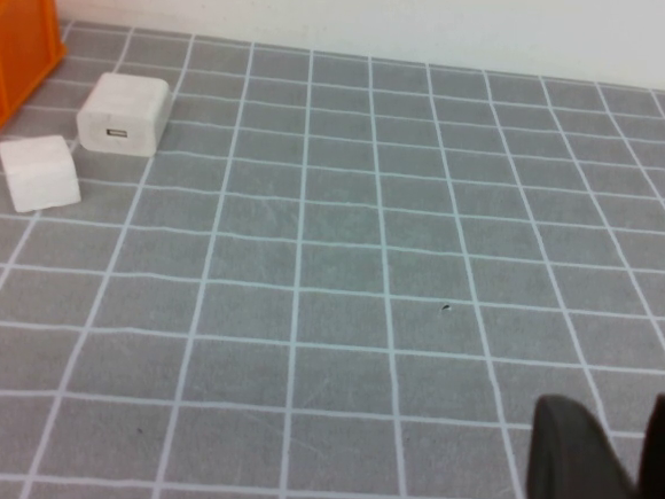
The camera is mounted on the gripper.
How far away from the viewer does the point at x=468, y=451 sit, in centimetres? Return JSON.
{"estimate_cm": 32.1}
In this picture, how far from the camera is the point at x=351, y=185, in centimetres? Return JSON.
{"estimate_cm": 46.5}
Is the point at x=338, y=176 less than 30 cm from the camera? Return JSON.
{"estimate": false}
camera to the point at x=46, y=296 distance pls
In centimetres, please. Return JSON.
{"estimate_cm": 35.6}
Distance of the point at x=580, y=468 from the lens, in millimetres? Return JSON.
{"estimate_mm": 90}
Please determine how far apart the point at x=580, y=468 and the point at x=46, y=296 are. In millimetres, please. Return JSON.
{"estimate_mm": 320}
